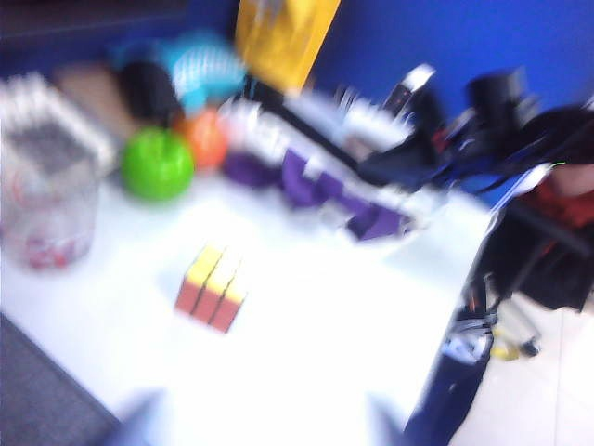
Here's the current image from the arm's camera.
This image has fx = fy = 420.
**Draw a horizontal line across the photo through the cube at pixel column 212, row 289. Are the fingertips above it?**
no

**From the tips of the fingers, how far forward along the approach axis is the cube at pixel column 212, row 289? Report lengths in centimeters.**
23.1 cm

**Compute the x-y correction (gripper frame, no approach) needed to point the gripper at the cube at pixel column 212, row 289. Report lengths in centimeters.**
7.5 cm left; 15.0 cm down

